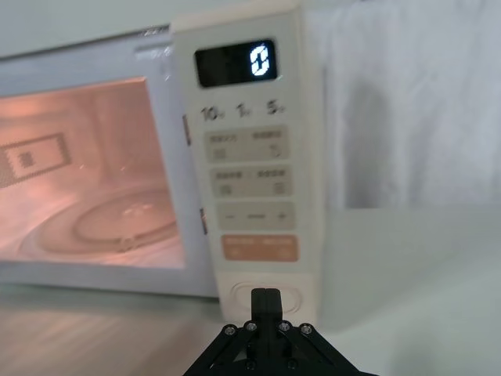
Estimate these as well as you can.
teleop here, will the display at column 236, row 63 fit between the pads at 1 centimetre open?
No.

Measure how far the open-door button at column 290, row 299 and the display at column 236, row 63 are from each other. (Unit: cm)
roughly 17.8 centimetres

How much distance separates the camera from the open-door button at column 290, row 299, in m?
The open-door button at column 290, row 299 sits about 0.242 metres away.

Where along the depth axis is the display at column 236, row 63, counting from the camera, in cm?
The camera is 18.9 centimetres from the display at column 236, row 63.

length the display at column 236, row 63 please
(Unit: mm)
I'd guess 50 millimetres.

